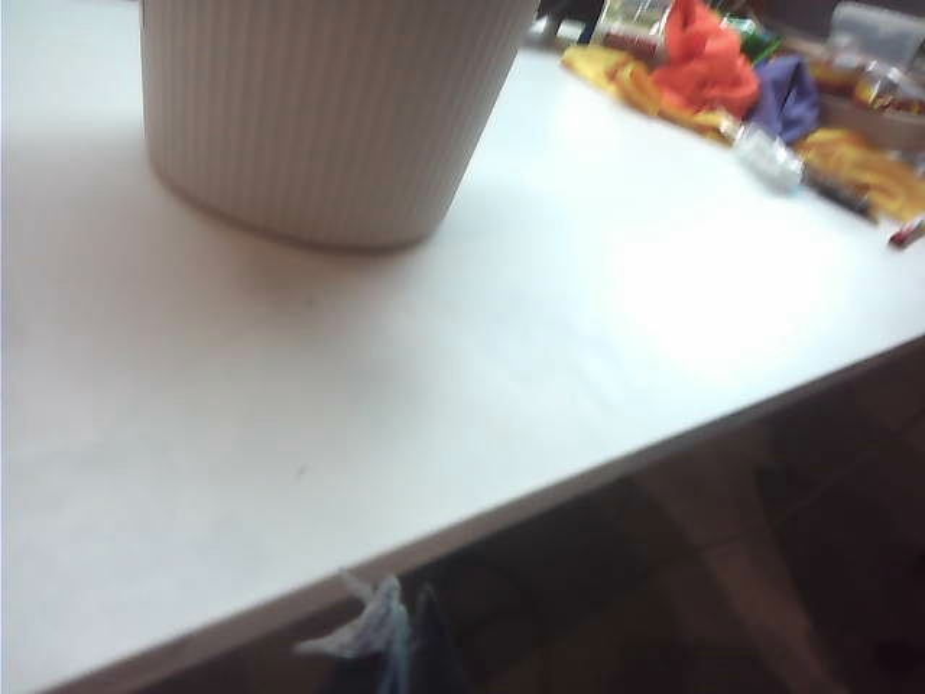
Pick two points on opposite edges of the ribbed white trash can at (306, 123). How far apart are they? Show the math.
Real size: about 18.8 cm
Opposite edges: (145, 123), (484, 123)
Apparent size = 484 - 145 = 339 px
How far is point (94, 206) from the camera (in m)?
0.34
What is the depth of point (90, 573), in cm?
20.4
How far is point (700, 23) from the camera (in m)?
0.86
